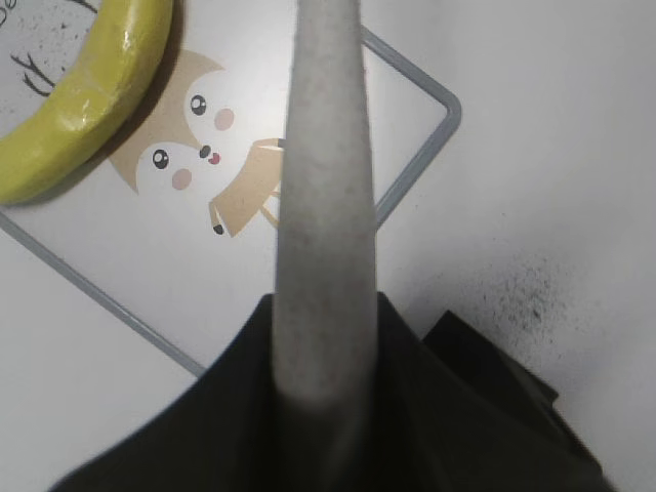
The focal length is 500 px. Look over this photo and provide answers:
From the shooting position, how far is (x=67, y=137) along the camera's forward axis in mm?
272

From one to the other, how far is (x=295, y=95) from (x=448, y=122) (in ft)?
0.67

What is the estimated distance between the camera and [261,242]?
0.30 metres

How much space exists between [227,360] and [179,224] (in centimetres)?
22.7

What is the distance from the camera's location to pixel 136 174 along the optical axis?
300 mm

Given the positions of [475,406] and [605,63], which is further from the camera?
[605,63]

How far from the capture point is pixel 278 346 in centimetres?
8.9

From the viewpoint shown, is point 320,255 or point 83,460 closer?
point 320,255

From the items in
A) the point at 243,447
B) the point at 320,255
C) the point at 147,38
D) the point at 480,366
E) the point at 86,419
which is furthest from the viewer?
the point at 86,419

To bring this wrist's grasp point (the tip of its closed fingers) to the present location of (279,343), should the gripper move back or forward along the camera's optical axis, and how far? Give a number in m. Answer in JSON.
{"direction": "back", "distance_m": 0.035}

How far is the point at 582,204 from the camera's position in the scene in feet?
0.91

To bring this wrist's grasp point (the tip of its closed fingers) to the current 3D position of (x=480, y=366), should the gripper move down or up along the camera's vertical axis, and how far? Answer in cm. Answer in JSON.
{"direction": "down", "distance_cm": 5.5}

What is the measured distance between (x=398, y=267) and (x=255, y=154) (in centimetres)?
10.6

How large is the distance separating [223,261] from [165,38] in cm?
12.9

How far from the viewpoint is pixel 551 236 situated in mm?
282

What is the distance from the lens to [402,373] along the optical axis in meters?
0.08

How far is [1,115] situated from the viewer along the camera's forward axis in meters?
0.31

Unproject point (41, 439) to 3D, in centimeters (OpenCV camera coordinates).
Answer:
(-18.8, 13.9, 33.1)

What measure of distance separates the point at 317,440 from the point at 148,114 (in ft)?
0.85

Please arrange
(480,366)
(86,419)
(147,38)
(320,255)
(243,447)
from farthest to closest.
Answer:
(86,419) → (480,366) → (147,38) → (320,255) → (243,447)

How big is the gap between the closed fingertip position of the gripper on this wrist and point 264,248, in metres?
0.18

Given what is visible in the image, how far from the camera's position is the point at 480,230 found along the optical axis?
28.6cm

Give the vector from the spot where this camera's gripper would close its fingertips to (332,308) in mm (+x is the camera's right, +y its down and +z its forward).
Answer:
(2, -12, -38)

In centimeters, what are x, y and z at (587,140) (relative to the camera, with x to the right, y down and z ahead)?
(13.9, -4.7, 27.4)

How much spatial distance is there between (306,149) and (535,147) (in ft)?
0.74

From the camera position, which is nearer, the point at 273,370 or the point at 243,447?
the point at 243,447

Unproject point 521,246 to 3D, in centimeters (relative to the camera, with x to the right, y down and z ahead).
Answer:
(10.8, 1.1, 28.5)
